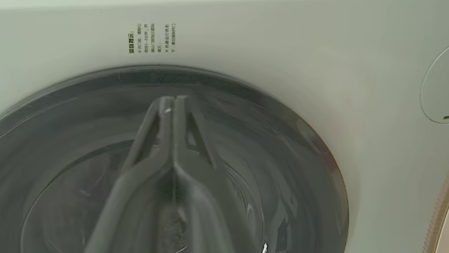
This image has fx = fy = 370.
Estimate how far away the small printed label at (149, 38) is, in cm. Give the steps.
True size ≈ 5.2 cm
Endpoints: (127, 38), (176, 38)
Apparent size = 176 - 127 = 49 px
Distance = focal length * true size / apparent size = 370 * 5.2 / 49 = 39.3 cm
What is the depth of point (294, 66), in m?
0.425
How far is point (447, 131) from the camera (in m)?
0.492
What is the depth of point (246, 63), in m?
0.415
